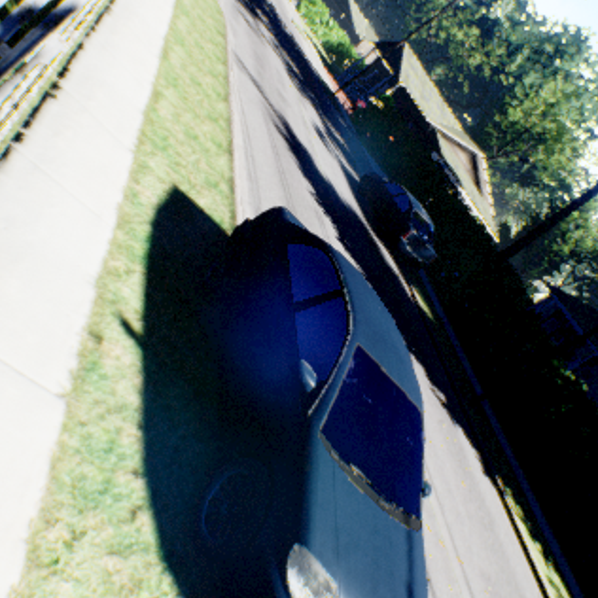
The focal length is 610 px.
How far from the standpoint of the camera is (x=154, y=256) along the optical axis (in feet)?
20.9

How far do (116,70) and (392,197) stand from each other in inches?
556

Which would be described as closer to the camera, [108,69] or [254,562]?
[254,562]

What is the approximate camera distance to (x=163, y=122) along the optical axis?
8.86 metres

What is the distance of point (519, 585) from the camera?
36.3ft

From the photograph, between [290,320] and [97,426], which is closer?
[97,426]

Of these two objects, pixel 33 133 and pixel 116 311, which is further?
pixel 33 133

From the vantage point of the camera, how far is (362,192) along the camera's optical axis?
22.6 meters

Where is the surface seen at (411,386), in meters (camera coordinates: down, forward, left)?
(0.82, 5.92, -1.10)

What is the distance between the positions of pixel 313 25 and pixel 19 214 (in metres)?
68.8

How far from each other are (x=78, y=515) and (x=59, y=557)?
0.95ft

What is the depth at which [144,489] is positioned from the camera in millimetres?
4426

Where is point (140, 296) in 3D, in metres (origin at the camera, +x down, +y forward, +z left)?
(-0.06, 5.74, 1.46)

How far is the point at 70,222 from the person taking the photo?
5455 millimetres

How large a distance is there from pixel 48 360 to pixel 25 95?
1.78m

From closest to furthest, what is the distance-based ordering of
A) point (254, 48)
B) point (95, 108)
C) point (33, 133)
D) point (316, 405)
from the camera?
point (316, 405), point (33, 133), point (95, 108), point (254, 48)

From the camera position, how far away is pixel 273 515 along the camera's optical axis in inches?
168

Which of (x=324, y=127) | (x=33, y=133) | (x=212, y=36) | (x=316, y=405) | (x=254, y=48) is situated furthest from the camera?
(x=324, y=127)

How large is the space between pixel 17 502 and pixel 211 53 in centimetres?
1291

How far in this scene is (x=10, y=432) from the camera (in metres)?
3.76

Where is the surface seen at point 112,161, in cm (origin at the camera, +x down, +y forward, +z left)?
(-157, 679, 209)

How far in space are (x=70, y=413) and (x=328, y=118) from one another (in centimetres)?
2638

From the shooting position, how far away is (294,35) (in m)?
41.5
